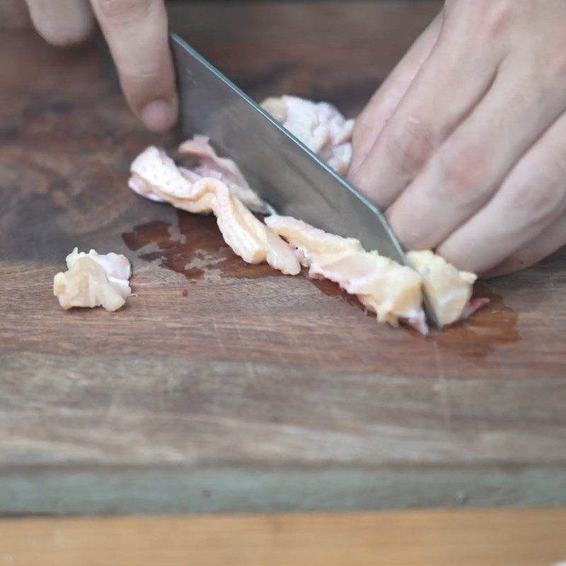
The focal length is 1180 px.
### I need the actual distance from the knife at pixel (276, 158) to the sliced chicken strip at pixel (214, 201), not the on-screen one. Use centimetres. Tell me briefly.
roughly 2.4cm

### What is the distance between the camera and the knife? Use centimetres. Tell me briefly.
I'd say 37.4cm.

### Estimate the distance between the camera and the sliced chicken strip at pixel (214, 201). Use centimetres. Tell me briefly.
37.3cm.

